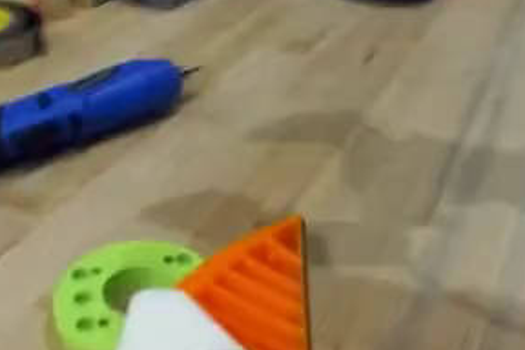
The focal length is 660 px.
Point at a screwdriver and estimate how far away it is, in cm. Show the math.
Position in the image: (46, 121)
Edges: (47, 89), (69, 151)
Span in the image = √((69 - 47)² + (151 - 89)²) = 66 px
Actual span ≈ 4.6 cm
Depth = focal length · actual span / span in the image = 660 · 4.6 / 66 = 46.0 cm
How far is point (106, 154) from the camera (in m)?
0.496
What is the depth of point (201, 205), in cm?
45.7
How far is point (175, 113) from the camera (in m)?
0.551
